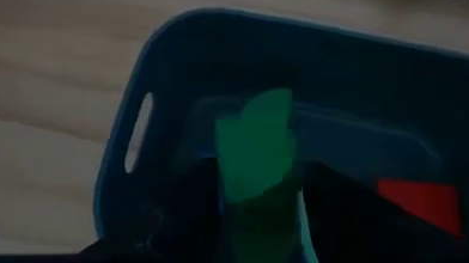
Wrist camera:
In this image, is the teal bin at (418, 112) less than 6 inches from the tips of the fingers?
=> yes
